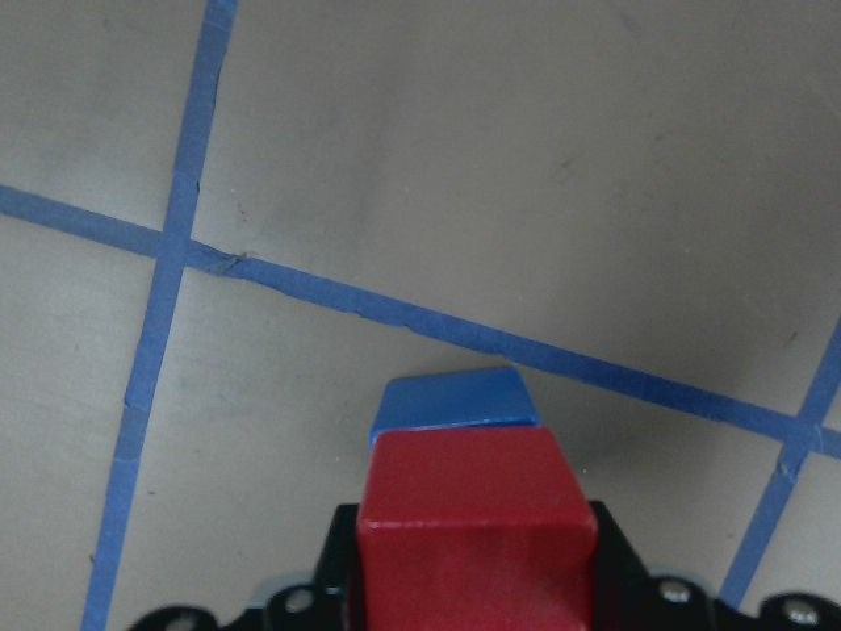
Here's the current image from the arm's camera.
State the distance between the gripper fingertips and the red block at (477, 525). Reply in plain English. 37 mm in a straight line.
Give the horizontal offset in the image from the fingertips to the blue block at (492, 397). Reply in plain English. 10 mm to the right, more or less.
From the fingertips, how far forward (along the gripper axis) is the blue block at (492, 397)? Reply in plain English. About 33 mm, forward only.
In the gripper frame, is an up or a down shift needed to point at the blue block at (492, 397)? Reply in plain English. Move the gripper up.
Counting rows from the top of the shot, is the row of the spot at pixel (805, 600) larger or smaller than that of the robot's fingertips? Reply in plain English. The row number is larger for the spot at pixel (805, 600).
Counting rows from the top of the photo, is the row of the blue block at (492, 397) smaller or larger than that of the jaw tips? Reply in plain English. The row number is smaller for the blue block at (492, 397).
